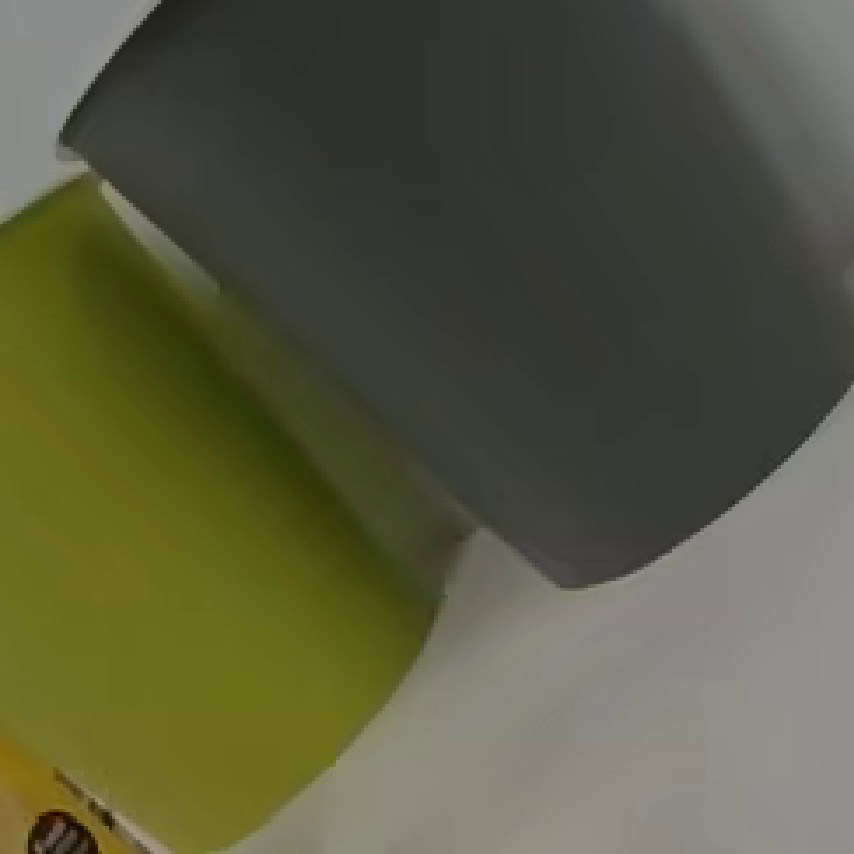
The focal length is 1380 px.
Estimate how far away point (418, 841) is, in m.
0.428
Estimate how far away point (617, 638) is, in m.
0.444
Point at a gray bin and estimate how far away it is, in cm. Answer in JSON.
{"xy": [439, 110], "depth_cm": 40.2}
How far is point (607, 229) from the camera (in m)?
0.426
